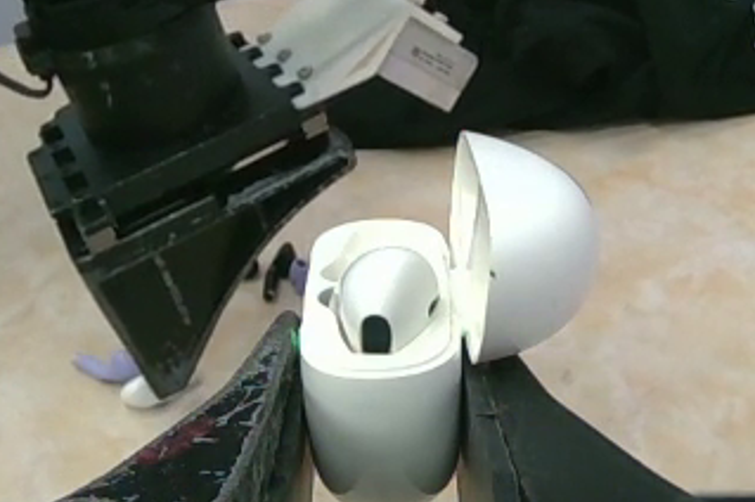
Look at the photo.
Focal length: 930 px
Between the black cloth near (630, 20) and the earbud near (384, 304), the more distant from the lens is the black cloth.
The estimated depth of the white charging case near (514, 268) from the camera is 11.1 centimeters.
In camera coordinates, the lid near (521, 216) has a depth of 11.4 centimeters.
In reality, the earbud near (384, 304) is 1.4 centimeters wide.
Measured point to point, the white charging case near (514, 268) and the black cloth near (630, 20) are 51.3 centimeters apart.
